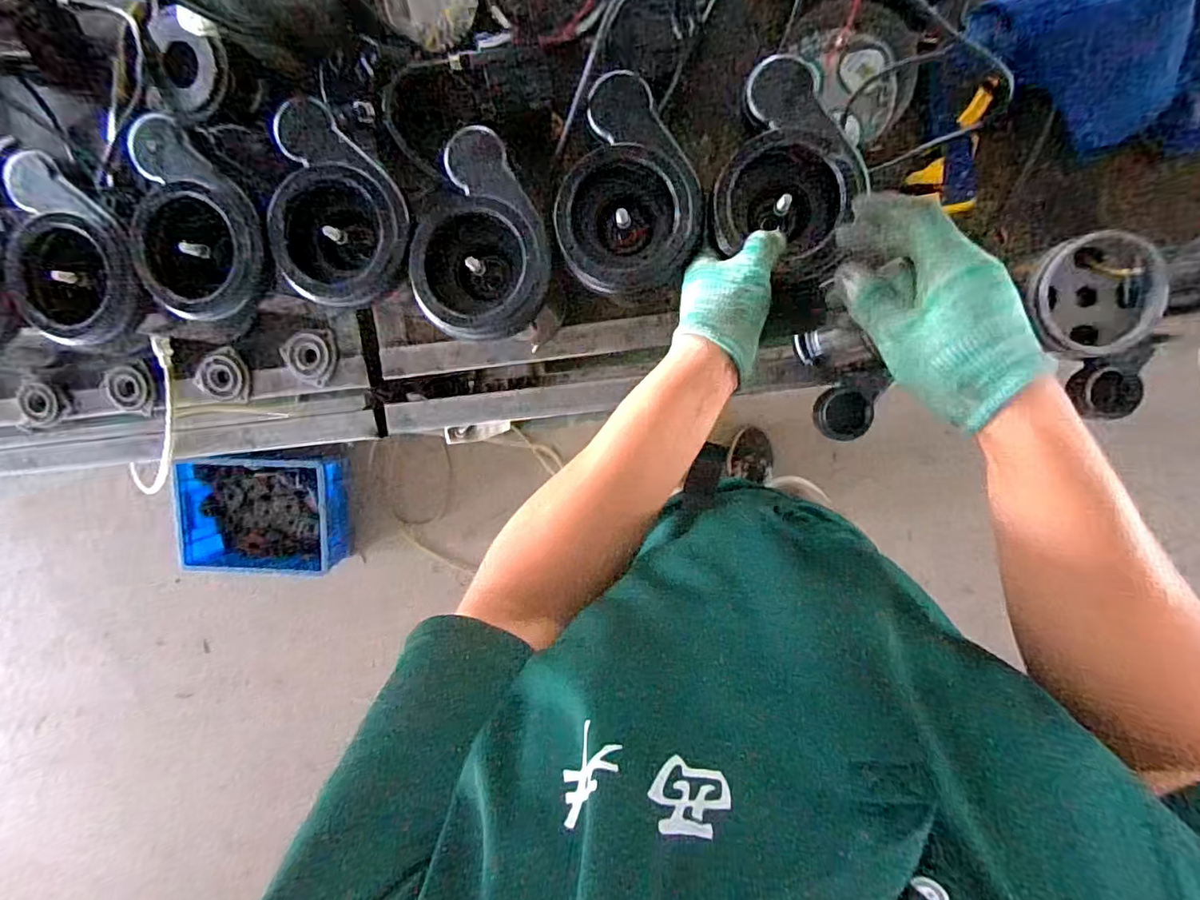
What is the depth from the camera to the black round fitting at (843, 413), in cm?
59.7
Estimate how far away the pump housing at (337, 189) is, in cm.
49.3
